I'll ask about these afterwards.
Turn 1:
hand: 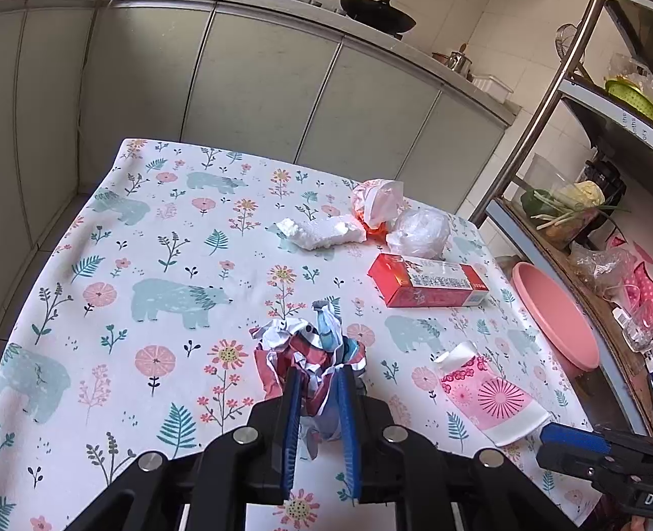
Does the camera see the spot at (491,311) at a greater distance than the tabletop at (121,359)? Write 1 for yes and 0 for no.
1
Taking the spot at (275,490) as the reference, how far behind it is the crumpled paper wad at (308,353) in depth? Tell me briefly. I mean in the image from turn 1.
6.9 centimetres more distance.
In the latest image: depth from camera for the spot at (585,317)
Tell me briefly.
Around 43.8 centimetres.
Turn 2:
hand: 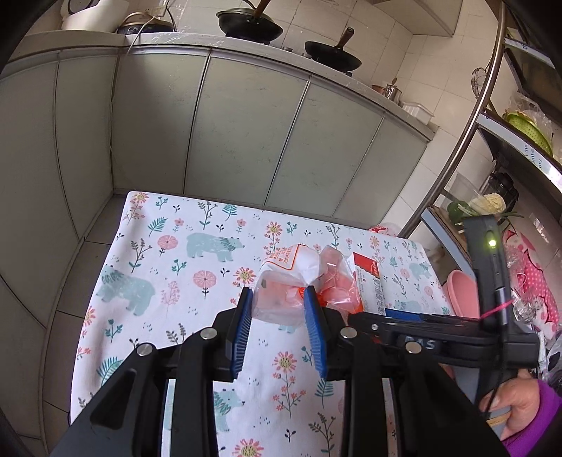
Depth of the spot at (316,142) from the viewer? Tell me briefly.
Looks like 86.9 centimetres.
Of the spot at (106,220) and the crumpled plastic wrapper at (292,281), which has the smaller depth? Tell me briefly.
I'd say the crumpled plastic wrapper at (292,281).
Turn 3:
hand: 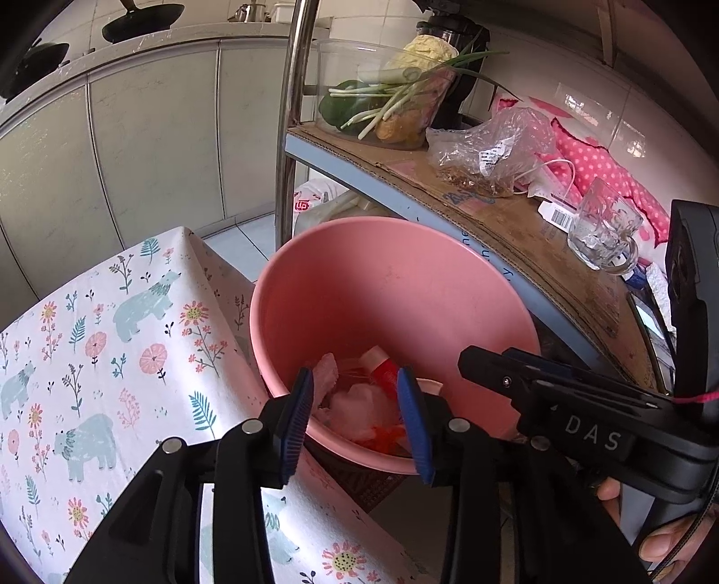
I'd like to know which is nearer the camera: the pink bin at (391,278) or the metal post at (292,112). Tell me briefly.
The pink bin is the nearer one.
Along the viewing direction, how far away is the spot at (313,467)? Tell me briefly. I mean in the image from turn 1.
I'd estimate 13.2 centimetres.
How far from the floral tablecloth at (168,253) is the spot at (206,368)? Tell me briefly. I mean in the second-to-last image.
Straight line: 17.2 centimetres.
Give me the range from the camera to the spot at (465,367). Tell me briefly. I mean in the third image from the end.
I'd estimate 19.4 centimetres.
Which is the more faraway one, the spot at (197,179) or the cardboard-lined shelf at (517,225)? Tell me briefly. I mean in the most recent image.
The spot at (197,179) is more distant.
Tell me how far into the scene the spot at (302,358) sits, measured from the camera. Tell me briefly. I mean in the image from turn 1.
12.5 centimetres, roughly.
